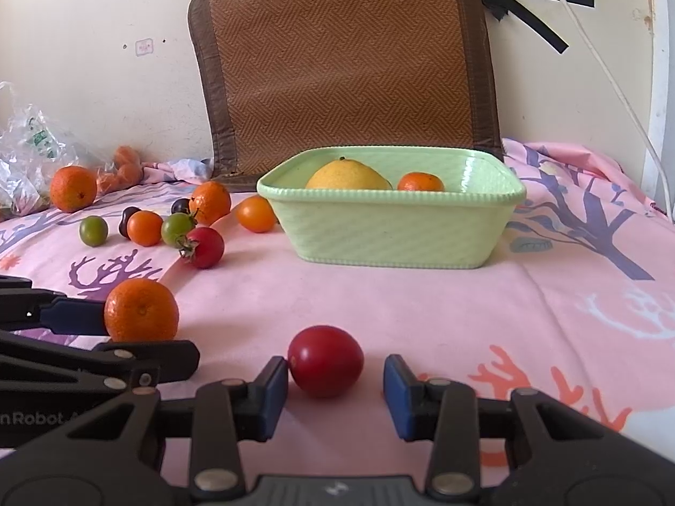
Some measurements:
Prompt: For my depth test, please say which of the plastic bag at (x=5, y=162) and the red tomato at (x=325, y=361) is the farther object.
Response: The plastic bag.

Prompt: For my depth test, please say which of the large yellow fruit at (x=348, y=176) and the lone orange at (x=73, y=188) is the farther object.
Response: The lone orange.

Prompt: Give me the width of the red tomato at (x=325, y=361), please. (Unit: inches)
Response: About 1.1 inches.

